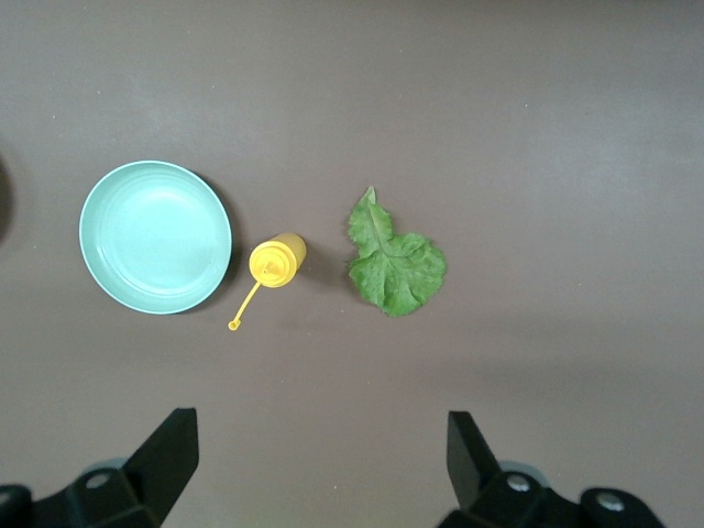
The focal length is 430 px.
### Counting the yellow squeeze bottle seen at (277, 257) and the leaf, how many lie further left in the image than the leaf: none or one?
one

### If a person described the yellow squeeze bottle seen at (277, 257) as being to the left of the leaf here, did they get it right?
yes

